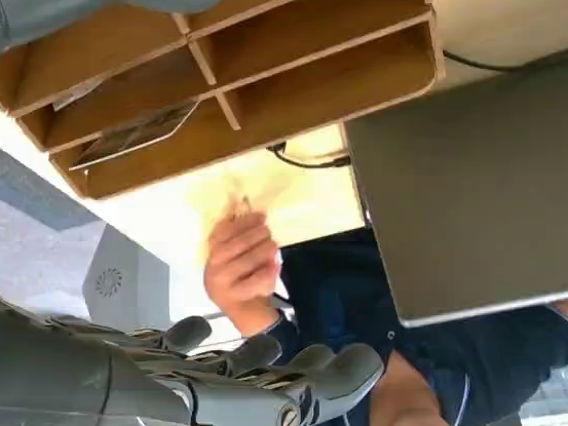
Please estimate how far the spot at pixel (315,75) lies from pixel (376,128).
Measured point to point, the spot at pixel (315,75) and pixel (376,128) are 17.3 cm apart.

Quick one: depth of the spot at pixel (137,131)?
The spot at pixel (137,131) sits 20.6 cm from the camera.

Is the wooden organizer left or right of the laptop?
Left

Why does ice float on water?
Ice floats because it is less dense than liquid water.

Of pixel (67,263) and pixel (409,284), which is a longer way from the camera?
Between pixel (67,263) and pixel (409,284), the one lying at greater depth is pixel (67,263).

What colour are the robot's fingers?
Grey

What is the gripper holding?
Nothing

